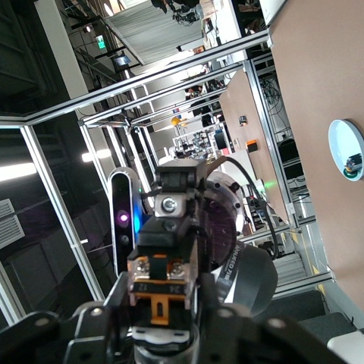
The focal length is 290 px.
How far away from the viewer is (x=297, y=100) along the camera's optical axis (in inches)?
45.72

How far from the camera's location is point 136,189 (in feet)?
0.798

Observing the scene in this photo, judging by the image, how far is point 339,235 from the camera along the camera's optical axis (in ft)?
3.815

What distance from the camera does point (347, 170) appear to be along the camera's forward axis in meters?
0.837

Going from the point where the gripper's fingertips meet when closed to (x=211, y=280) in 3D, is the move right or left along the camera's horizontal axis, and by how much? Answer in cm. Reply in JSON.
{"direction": "right", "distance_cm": 2.2}

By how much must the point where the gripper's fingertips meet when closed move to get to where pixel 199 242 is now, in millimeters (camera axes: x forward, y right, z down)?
(22, 18, -22)

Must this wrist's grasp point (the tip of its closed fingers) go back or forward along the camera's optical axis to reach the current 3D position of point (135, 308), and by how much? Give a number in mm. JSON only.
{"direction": "back", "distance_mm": 34}

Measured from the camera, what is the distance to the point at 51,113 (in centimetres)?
136.4

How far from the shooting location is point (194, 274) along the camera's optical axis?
144 millimetres

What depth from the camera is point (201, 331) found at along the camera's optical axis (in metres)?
0.122

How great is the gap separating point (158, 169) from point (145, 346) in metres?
0.092

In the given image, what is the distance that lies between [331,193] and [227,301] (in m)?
0.954

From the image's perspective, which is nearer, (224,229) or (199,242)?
(199,242)

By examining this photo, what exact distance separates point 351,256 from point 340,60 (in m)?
0.740

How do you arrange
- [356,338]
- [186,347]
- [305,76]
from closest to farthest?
[186,347] → [356,338] → [305,76]

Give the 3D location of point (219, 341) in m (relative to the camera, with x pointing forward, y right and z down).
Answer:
(0.093, 0.012, 0.051)

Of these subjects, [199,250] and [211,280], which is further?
[199,250]

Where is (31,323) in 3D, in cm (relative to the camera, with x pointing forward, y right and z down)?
(10.8, -5.5, 5.2)

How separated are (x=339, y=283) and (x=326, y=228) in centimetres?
29.1

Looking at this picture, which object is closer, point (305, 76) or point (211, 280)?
point (211, 280)

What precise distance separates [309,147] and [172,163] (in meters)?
1.148

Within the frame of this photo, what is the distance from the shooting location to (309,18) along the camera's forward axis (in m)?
0.845

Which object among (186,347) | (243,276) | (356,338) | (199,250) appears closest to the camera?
(186,347)

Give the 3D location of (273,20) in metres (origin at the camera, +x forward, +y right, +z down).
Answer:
(1.138, 0.362, -0.637)

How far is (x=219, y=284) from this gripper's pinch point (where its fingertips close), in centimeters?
18.3

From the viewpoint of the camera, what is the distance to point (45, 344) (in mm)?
105

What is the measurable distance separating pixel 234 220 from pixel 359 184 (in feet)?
2.468
